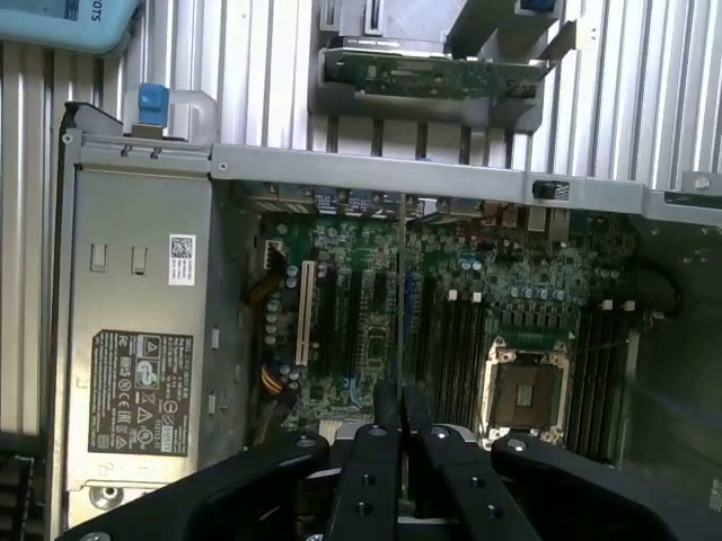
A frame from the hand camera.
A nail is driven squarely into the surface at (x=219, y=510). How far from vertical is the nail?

55 deg

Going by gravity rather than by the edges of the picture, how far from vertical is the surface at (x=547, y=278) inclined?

90 deg

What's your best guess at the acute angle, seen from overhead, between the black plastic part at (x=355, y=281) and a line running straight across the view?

86 deg

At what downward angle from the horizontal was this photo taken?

85 deg

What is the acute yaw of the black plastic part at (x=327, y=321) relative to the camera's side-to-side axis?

87 deg

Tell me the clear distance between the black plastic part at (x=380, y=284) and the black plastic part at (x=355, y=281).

1.0 centimetres

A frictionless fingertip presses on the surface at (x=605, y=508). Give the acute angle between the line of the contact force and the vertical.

61 deg

